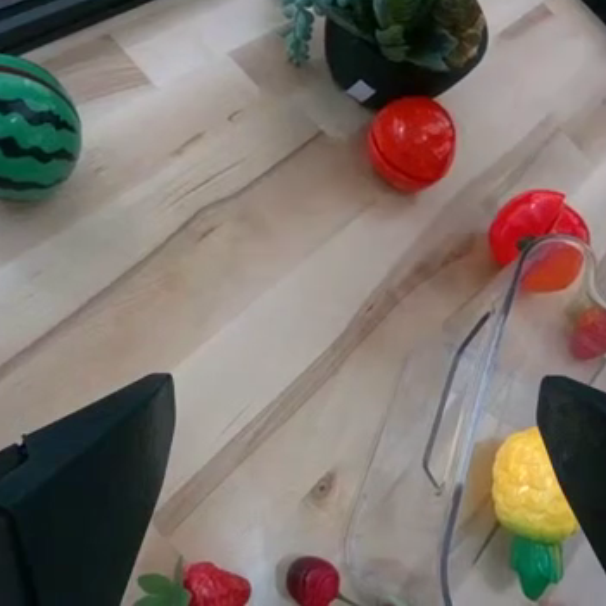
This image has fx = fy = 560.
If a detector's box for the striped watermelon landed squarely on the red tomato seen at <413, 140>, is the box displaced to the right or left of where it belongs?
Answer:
Right.
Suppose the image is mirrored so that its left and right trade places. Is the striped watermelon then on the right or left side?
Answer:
Right.
